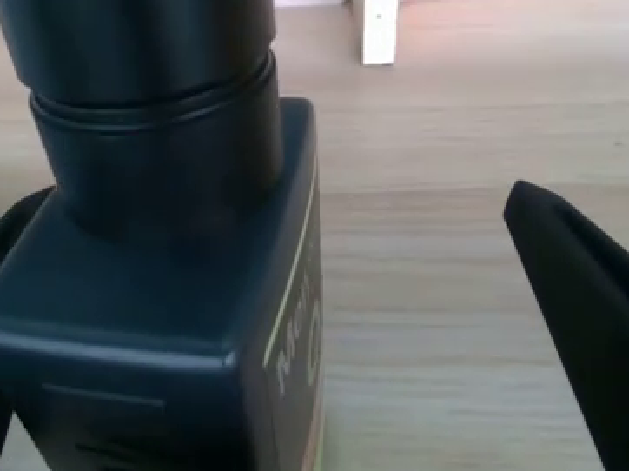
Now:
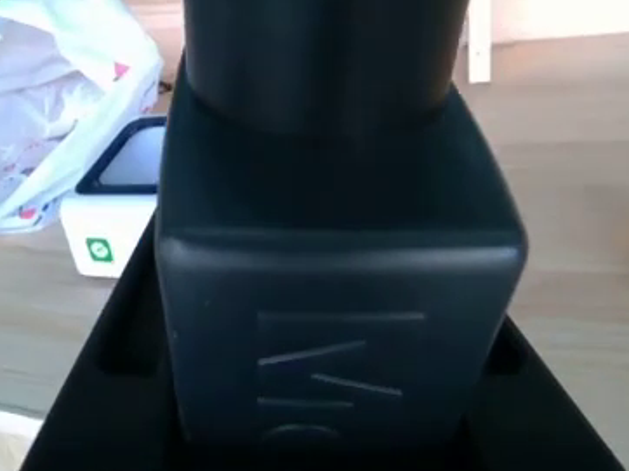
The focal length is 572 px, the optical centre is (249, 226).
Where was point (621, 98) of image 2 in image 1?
[613, 102]
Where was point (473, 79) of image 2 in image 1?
[368, 58]
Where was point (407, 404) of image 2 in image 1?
on the gripper
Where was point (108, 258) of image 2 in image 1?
out of view
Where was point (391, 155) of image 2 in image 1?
on the gripper
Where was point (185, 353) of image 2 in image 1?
on the gripper
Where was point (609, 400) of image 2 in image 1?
out of view
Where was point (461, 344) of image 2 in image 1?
on the gripper
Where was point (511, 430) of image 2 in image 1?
on the gripper
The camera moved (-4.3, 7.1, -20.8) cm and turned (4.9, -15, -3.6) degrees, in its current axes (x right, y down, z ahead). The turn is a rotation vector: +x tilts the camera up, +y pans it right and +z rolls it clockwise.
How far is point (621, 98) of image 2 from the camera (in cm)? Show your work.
In image 1: (613, 102)
Lens distortion: small
Without the rotation = (613, 102) rotated by (-4.9, 15, 3.6) degrees = (872, 162)
Parallax in x = 872 - 621 = 251 px
Pixels from centre = 872 - 249 = 623 px
Depth = (focal length * move right - pixels from centre * move ahead) / parallax = (572 * (-4.3) - 623 * (-20.8)) / 251 = (-2459.6 - (-12958.4)) / 251 = 10498.8 / 251 = 41.8 cm
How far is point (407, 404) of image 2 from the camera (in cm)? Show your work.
In image 1: it moves with the camera, so can't triangulate
Depth ≈ 6.8 cm
